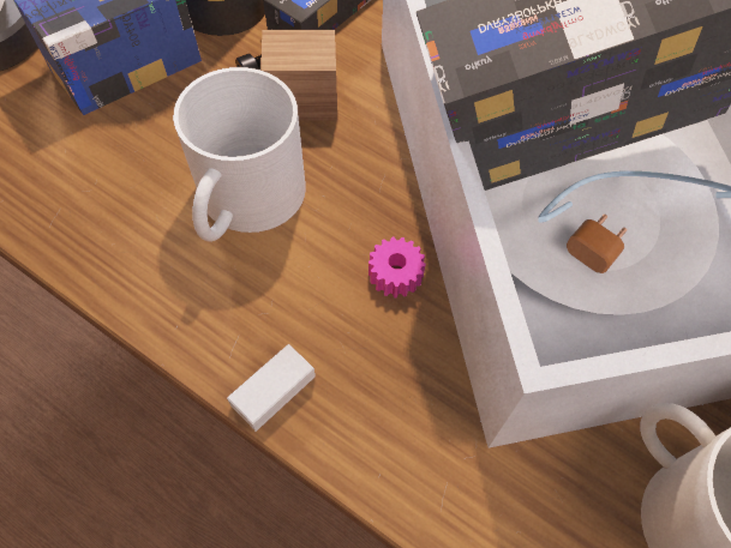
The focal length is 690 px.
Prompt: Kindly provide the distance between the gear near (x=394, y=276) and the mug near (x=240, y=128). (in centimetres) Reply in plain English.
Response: distance from the gear near (x=394, y=276) to the mug near (x=240, y=128) is roughly 18.3 cm

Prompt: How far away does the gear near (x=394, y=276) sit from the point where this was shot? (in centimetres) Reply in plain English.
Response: The distance between the lens and the gear near (x=394, y=276) is 52.5 cm.

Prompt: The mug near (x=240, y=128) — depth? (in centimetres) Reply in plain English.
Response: From where the picture was taken, the mug near (x=240, y=128) is about 57.9 cm away.

